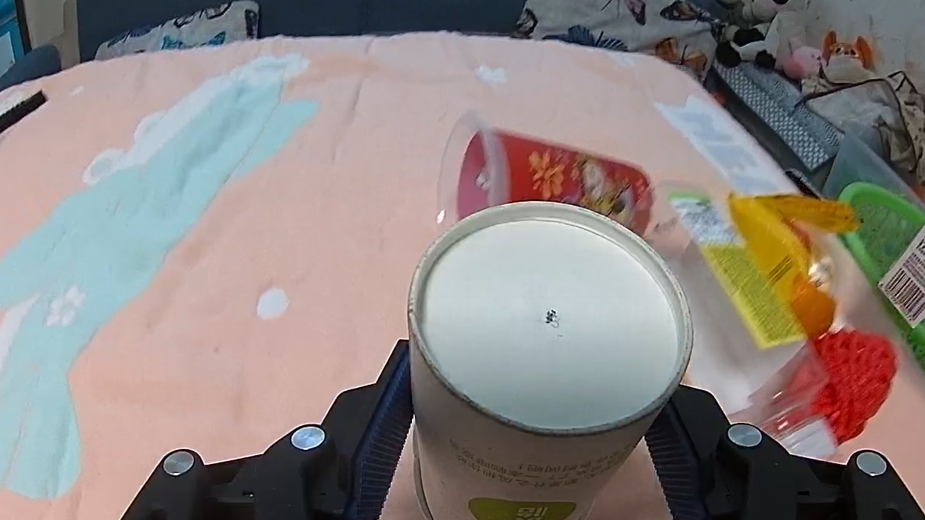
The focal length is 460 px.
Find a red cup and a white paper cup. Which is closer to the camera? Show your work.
Red cup: at (552, 180), depth ≈ 23.1 cm
White paper cup: at (546, 360), depth ≈ 7.8 cm
Comparison: 7.8 < 23.1
Closer to the camera: white paper cup
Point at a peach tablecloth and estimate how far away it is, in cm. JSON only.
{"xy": [185, 286], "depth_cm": 21.9}
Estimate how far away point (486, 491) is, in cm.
8.7
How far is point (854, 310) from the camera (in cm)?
29.3
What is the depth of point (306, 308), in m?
0.227
